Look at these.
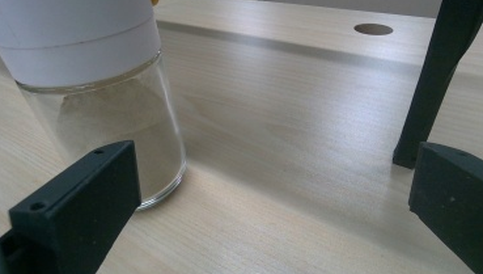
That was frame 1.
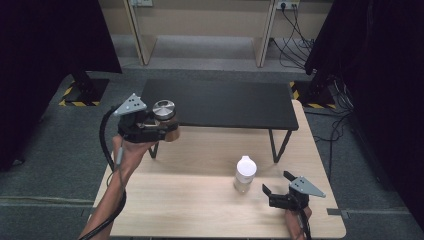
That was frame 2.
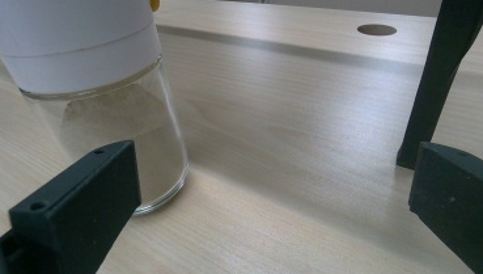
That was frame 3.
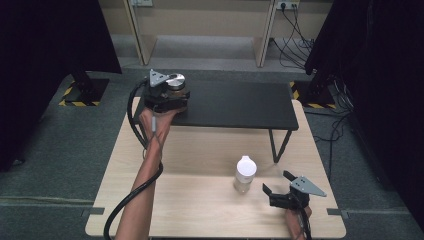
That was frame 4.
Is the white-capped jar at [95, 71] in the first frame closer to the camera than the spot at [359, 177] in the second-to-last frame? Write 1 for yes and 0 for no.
1

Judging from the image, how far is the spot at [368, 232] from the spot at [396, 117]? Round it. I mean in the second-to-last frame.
12 cm

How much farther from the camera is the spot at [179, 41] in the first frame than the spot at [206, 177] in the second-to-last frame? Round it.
29 cm

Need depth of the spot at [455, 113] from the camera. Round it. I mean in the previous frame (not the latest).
23 cm

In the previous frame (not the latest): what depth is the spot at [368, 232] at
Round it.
15 cm

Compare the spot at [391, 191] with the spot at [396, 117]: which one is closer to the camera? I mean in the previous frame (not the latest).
the spot at [391, 191]

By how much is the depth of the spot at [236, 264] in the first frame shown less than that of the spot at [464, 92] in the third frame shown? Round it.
8 cm

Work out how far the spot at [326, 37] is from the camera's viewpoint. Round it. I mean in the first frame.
47 cm

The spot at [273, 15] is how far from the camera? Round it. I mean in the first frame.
59 cm

